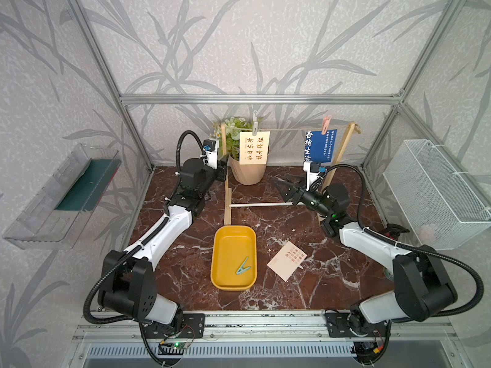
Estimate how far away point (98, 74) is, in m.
0.854
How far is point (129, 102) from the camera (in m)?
0.952
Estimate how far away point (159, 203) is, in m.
1.076
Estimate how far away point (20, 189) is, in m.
0.569
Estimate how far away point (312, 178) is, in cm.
69.9
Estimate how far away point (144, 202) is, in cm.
108.2
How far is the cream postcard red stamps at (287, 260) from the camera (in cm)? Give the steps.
Opposite edges: (278, 252), (296, 269)
Actual size ≈ 9.3 cm
Apparent size = sqrt((296 - 278)^2 + (269 - 252)^2) = 25 px
Focal length ≈ 230 px
Distance from the camera = focal length * actual size / apparent size = 230 * 9.3 / 25 = 85.6 cm
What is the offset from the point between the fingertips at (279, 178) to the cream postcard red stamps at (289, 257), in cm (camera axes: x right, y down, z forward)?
6.0, 31.4, 12.7
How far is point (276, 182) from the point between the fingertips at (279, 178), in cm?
4.5
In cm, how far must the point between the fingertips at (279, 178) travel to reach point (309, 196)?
12.2
